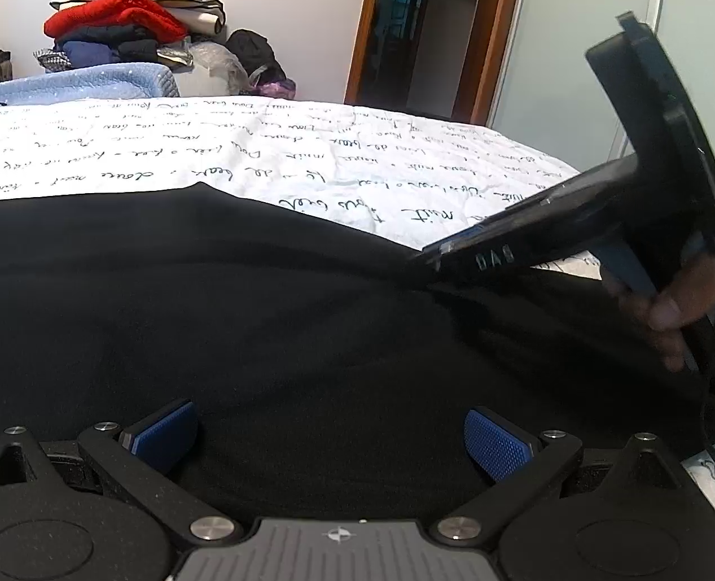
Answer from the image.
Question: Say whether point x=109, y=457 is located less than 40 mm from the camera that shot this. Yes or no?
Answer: no

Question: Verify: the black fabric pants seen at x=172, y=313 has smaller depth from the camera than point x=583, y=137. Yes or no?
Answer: yes

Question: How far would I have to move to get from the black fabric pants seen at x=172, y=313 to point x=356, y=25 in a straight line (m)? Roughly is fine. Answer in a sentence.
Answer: The estimated distance from point x=356, y=25 to the black fabric pants seen at x=172, y=313 is 2.68 m.

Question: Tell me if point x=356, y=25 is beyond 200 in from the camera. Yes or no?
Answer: no

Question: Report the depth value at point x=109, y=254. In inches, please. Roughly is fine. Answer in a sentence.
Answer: The depth of point x=109, y=254 is 8 in.

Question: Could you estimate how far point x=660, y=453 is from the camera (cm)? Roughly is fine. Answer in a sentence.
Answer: In this image, the depth of point x=660, y=453 is roughly 7 cm.

